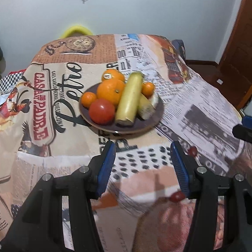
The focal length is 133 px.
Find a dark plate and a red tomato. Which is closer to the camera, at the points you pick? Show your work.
Dark plate: pixel (156, 117), depth ≈ 27.8 cm
Red tomato: pixel (101, 111), depth ≈ 22.7 cm
Comparison: 22.7 < 27.8
Closer: red tomato
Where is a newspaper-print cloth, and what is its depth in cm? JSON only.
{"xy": [197, 108], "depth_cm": 33.8}
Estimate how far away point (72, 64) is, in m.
0.389
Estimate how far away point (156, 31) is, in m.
1.290
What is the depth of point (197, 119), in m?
0.315
